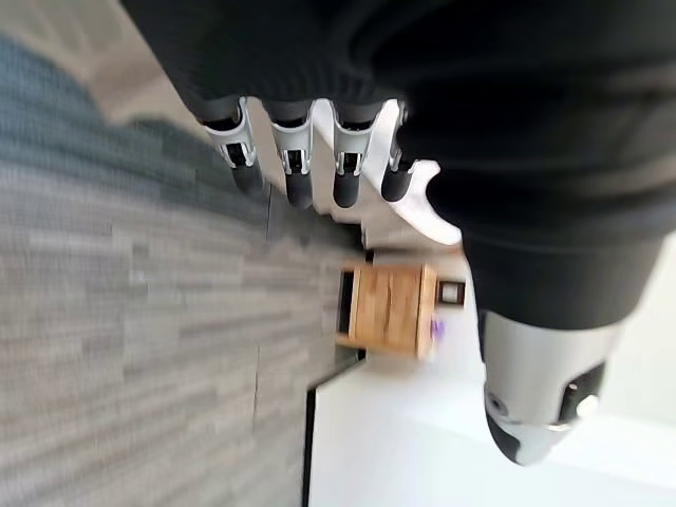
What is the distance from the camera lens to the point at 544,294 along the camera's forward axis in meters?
0.067

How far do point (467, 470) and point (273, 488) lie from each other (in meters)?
0.642

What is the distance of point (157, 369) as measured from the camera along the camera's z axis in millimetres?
740

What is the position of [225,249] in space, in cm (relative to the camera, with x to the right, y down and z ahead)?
(-32.2, -6.1, 88.9)

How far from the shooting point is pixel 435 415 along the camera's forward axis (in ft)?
3.803

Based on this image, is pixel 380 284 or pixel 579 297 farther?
pixel 380 284

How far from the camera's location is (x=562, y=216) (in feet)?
0.182

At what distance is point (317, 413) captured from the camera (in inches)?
52.35

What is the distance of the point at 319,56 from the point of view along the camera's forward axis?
0.063 m

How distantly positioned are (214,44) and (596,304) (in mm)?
91

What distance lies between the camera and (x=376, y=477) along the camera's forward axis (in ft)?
3.890

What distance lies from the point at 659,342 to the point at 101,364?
1686 millimetres

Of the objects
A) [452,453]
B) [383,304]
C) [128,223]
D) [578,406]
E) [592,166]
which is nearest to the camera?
[592,166]

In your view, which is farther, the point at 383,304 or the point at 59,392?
the point at 383,304

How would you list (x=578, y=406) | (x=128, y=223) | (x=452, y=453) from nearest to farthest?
(x=578, y=406)
(x=128, y=223)
(x=452, y=453)

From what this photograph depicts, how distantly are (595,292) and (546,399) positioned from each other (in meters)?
0.036

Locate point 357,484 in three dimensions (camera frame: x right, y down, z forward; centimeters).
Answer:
(4.5, 77.9, 122.0)

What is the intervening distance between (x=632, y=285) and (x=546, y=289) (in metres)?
0.014

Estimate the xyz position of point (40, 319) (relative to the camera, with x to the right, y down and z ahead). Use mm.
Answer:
(-501, 77, 544)

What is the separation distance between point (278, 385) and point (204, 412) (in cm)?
28.9

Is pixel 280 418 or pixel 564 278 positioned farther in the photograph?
pixel 280 418

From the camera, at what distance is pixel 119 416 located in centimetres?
67.0

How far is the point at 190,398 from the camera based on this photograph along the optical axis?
0.823 meters
